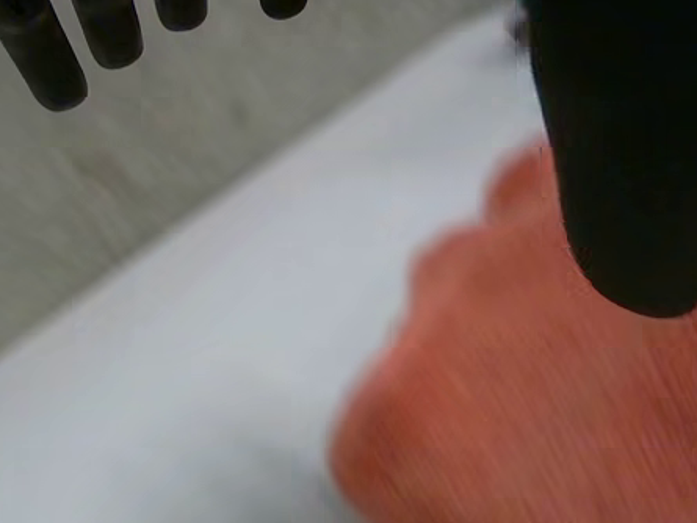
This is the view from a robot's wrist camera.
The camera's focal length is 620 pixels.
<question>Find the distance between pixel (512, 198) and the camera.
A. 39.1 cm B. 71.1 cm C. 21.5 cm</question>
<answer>A. 39.1 cm</answer>
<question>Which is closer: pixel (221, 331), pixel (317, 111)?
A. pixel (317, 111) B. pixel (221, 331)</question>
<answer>B. pixel (221, 331)</answer>
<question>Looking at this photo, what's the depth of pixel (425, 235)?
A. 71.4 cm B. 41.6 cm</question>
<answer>B. 41.6 cm</answer>
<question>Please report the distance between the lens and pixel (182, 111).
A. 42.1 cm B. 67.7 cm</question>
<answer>B. 67.7 cm</answer>
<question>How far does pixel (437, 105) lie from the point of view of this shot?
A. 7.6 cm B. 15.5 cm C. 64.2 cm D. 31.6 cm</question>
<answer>C. 64.2 cm</answer>
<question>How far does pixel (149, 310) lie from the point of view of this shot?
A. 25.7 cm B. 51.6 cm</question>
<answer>B. 51.6 cm</answer>
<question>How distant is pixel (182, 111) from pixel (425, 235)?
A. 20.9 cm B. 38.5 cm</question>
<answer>B. 38.5 cm</answer>
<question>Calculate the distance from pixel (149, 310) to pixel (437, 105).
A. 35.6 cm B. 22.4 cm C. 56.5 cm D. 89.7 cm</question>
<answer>A. 35.6 cm</answer>
